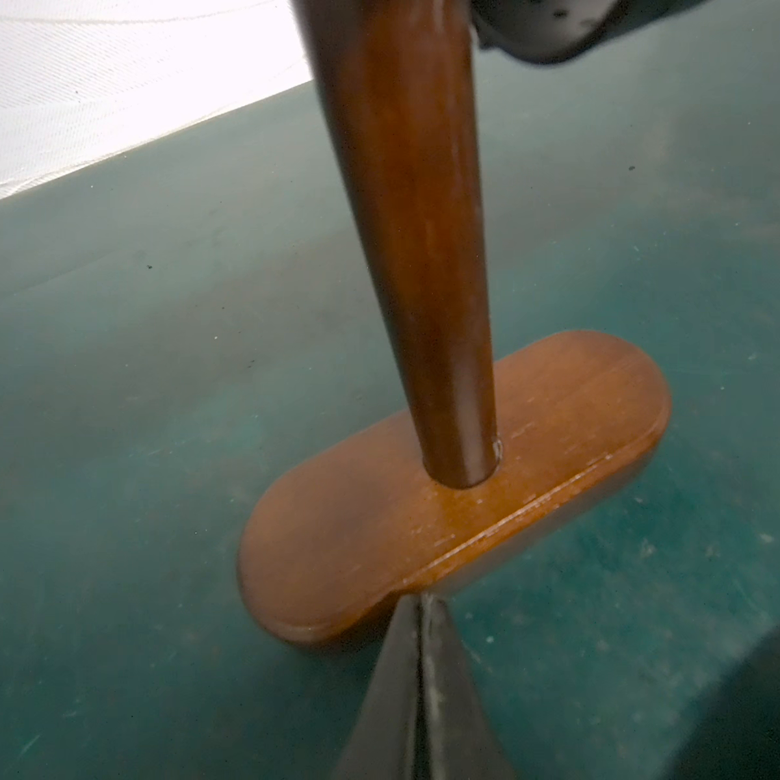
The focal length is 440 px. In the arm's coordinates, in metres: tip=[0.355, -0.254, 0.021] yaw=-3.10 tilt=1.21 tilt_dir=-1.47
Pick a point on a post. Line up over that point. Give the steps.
Post: at (388, 50)
Going straight down, the gripper lands at: (430, 639)
Gap right in the image ≈ 0.011 m (measured parallel to the ground, though from here the point appears left of the landing spot)
Gap up in the image ≈ 0.029 m
Image right, in the arm's axes = (cos(yaw), sin(yaw)) = (cos(-3.10), sin(-3.10)) = (-0.999, -0.042)
Image up, in the arm's axes = (-sin(yaw), cos(yaw)) = (0.042, -0.999)
Move = gap right × image right + gap up × image up = 0.011 × (-0.999, -0.042) + 0.029 × (0.042, -0.999) = (-0.010, -0.029) m
New position = tip + move = (0.355, -0.254) + (-0.010, -0.029) = (0.345, -0.283) m
Length of the move = √((-0.010)² + (-0.029)²) = 0.031 m
Lined up already (within 0.02 m)? 0.031 ≥ 0.02, so no
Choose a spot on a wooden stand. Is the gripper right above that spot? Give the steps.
Wooden stand: at (366, 526)
Going straight down, the gripper lands at: (430, 639)
Gap right in the image ≈ -0.013 m
Gap up in the image ≈ 0.021 m
Image right, in the arm's axes = (cos(yaw), sin(yaw)) = (cos(-3.10), sin(-3.10)) = (-0.999, -0.042)
Image up, in the arm's axes = (-sin(yaw), cos(yaw)) = (0.042, -0.999)
Move = gap right × image right + gap up × image up = -0.013 × (-0.999, -0.042) + 0.021 × (0.042, -0.999) = (0.014, -0.020) m
New position = tip + move = (0.355, -0.254) + (0.014, -0.020) = (0.369, -0.274) m
Length of the move = √(0.014² + (-0.020)²) = 0.024 m
Lined up (within 0.02 m)? 0.024 ≥ 0.02, so no
